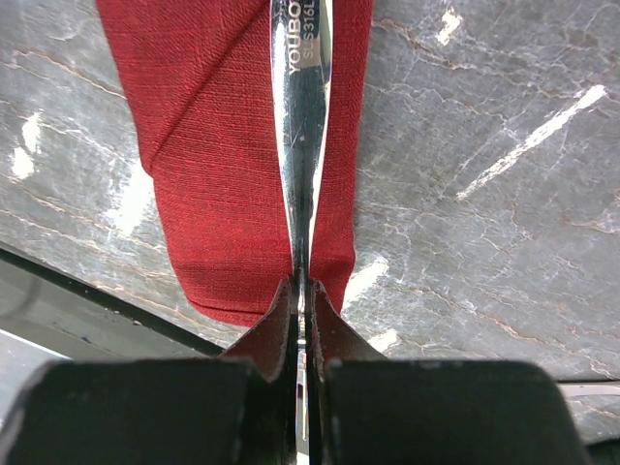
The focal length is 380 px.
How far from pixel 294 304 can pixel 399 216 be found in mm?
84

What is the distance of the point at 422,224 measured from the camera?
179 millimetres

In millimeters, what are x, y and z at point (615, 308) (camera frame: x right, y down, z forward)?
(159, 39, 194)

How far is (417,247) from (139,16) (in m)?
0.149

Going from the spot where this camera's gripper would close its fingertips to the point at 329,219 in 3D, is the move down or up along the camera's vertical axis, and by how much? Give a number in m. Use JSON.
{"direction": "up", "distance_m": 0.026}

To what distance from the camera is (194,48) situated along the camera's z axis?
0.365 ft

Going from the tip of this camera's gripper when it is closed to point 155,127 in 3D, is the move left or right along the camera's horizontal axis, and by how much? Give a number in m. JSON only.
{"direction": "left", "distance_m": 0.052}

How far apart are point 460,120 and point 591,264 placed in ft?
0.336

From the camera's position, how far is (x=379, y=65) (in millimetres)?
134

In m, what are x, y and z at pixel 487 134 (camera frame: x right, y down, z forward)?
(0.069, -0.038, 0.144)

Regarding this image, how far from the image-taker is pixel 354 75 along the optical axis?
113 mm

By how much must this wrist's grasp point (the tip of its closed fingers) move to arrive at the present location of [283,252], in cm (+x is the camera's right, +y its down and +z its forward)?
(-0.9, -1.2, 2.6)

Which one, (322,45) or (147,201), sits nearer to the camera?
(322,45)

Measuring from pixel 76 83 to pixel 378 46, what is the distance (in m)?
0.128

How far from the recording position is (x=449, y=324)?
22.7 centimetres

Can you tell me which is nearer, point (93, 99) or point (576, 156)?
point (576, 156)

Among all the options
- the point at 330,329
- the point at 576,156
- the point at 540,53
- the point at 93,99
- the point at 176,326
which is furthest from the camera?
the point at 176,326

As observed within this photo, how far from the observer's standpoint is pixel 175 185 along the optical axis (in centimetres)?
15.1

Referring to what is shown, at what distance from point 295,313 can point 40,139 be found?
6.50 inches

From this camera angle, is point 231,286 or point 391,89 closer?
point 391,89

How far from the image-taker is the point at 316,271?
0.170 metres

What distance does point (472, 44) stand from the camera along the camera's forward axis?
0.124m

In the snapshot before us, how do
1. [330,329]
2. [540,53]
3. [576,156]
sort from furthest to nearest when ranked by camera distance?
[576,156] > [540,53] > [330,329]

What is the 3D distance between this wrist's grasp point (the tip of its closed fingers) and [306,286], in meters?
0.017

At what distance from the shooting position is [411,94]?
13.9 centimetres

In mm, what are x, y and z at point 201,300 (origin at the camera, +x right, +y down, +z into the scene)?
(-54, 34, 194)

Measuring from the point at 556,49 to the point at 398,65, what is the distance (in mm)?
50
